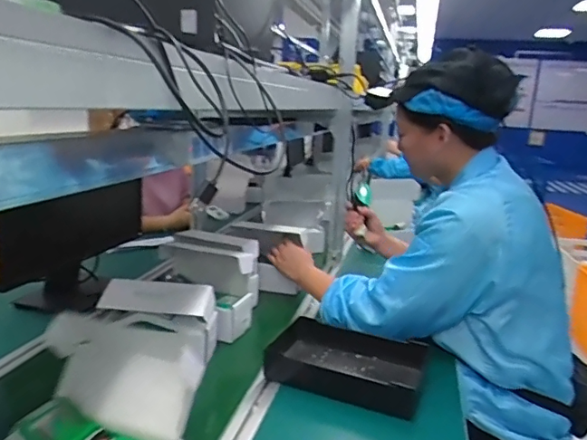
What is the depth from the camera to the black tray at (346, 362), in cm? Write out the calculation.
Edge pixels: (266, 348), (422, 383)
Actual size across the view ≈ 28.2 cm
Apparent size = √((422 - 266)² + (383 - 348)²) = 160 px
Focal length ≈ 510 px
Distance = focal length · actual size / apparent size = 510 · 28.2 / 160 = 89.9 cm
